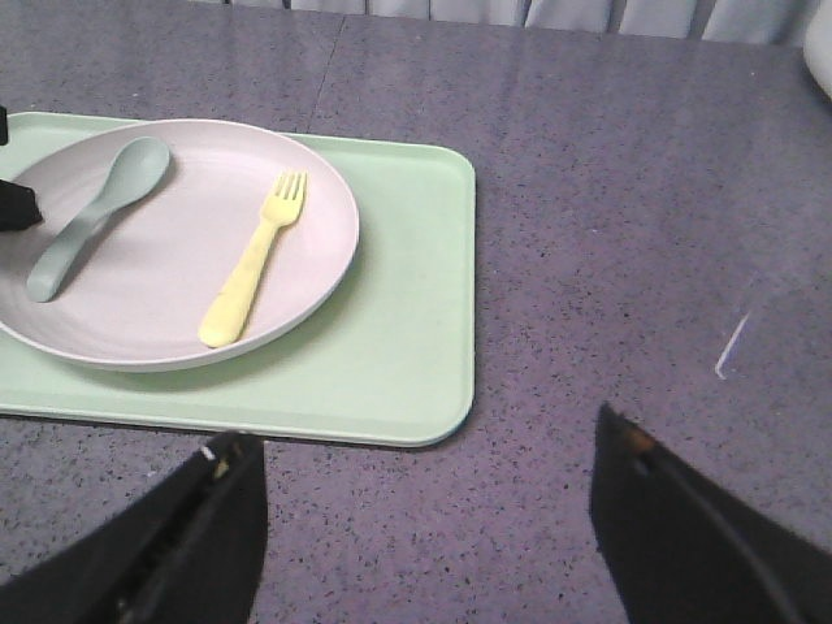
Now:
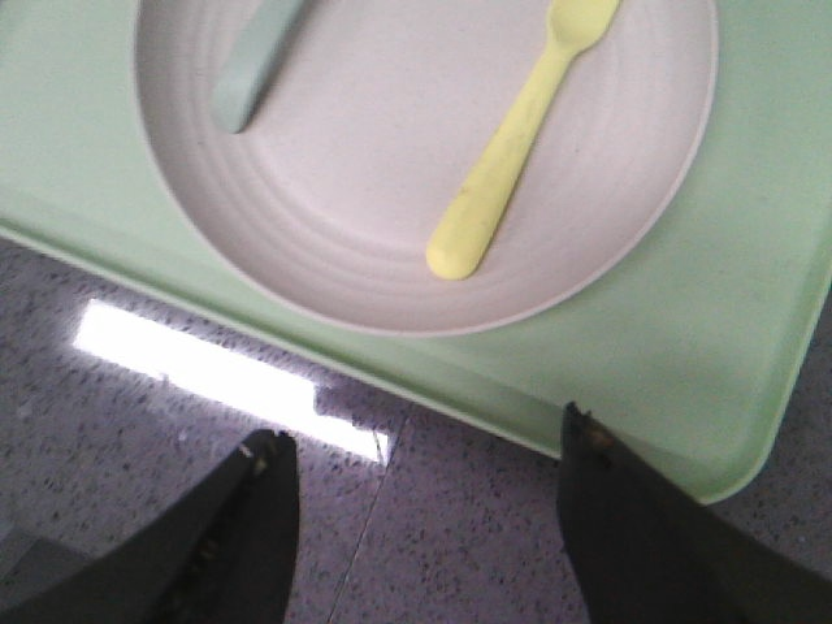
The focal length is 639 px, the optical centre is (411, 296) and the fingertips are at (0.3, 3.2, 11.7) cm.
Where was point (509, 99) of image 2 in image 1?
[242, 249]
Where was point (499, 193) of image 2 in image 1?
[246, 291]
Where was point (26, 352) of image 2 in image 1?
out of view
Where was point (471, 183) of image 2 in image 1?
[224, 289]
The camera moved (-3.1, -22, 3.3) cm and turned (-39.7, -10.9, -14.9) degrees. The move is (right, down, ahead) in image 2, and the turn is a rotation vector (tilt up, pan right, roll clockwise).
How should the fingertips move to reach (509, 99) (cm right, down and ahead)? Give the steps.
Same point in image 1: (242, 249)
Lens distortion: small
With the camera's turn undone = (242, 249) rotated by (39.7, 10.9, 14.9) degrees = (428, -350)
Disparity in y = -350 - 99 = -449 px
Pixels from centre = -350 - 296 = -646 px
Depth = (focal length · move down - pixels from centre · move ahead) / disparity = (639 · (-22) - (-646) · 3.3) / (-449) = (-14058 - (-2131.8)) / (-449) = -11926.2 / (-449) = 26.6 cm
Right of the camera = (x - centre x) · depth / focal length = (509 - 411) · 26.6 / 639 = 4.1 cm
Down from the camera = (y - centre y) · depth / focal length = (99 - 296) · 26.6 / 639 = -8.2 cm
Offset = (right, down, depth) - fingertips = (4.1, -8.2, 26.6) - (0.3, 3.2, 11.7) = (3.8, -11.4, 14.9) cm
Between the fingers? no
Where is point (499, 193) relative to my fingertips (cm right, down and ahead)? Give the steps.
Same point in image 1: (246, 291)
Lens distortion: small
With the camera's turn undone = (246, 291) rotated by (39.7, 10.9, 14.9) degrees = (423, -273)
Disparity in y = -273 - 193 = -466 px
Pixels from centre = -273 - 296 = -569 px
Depth = (focal length · move down - pixels from centre · move ahead) / disparity = (639 · (-22) - (-569) · 3.3) / (-466) = (-14058 - (-1877.7)) / (-466) = -12180.3 / (-466) = 26.1 cm
Right of the camera = (x - centre x) · depth / focal length = (499 - 411) · 26.1 / 639 = 3.6 cm
Down from the camera = (y - centre y) · depth / focal length = (193 - 296) · 26.1 / 639 = -4.2 cm
Offset = (right, down, depth) - fingertips = (3.6, -4.2, 26.1) - (0.3, 3.2, 11.7) = (3.3, -7.4, 14.4) cm
Between the fingers? no
